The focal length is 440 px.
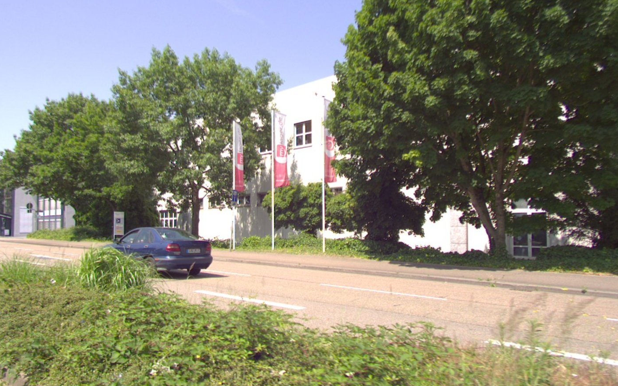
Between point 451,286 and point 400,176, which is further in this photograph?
point 400,176

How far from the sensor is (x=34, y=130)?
43.9m

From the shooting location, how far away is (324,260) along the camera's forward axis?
1785cm

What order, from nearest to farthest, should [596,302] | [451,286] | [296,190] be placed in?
[596,302], [451,286], [296,190]

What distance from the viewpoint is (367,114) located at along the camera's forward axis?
1414cm

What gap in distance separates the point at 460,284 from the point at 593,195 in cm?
841

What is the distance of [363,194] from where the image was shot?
68.6 ft

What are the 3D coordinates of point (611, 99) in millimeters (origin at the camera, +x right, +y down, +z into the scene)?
(8639, -2586, 13542)

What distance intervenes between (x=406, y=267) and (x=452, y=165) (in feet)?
13.2

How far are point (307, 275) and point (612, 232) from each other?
11.9m

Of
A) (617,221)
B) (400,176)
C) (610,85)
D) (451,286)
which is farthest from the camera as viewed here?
(400,176)

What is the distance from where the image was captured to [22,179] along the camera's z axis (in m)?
45.0

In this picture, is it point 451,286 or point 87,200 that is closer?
point 451,286

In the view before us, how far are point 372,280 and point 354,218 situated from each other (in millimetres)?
9348

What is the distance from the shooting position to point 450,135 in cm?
1845

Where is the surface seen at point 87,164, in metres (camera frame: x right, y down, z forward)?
(-20.95, -2.65, 40.07)

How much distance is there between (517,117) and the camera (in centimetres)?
1655

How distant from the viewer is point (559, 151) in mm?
17150

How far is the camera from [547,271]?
1424 centimetres

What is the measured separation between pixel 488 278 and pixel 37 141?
1860 inches

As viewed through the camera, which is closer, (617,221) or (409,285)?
(409,285)

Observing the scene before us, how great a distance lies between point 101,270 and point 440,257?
39.2ft

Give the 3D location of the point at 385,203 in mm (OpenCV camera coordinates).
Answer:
(3543, 486, 20871)
